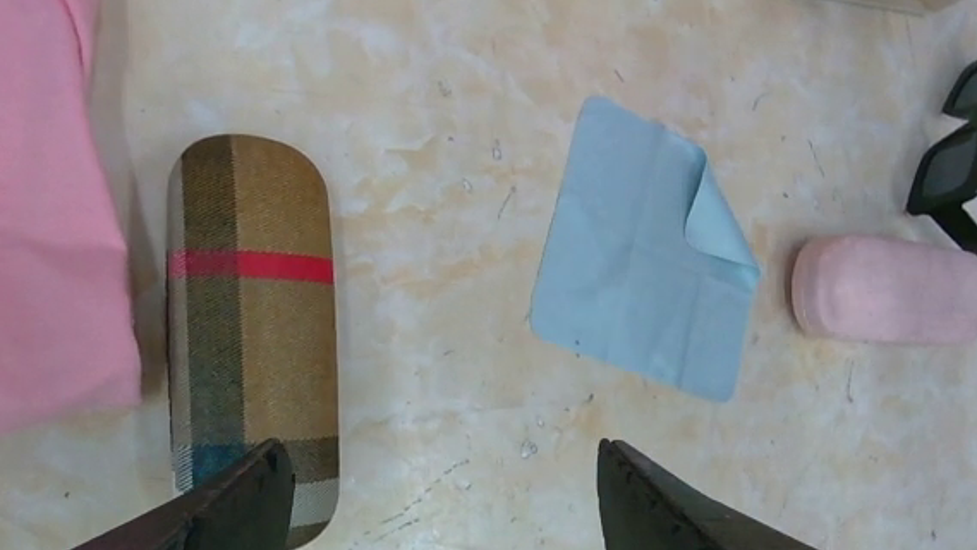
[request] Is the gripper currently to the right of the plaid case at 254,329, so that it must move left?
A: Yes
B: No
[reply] A: Yes
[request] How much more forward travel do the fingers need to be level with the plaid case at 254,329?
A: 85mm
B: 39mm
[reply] A: 85mm
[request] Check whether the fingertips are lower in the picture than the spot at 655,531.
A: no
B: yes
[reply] A: no
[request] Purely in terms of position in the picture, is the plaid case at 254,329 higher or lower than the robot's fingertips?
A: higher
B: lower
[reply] A: higher
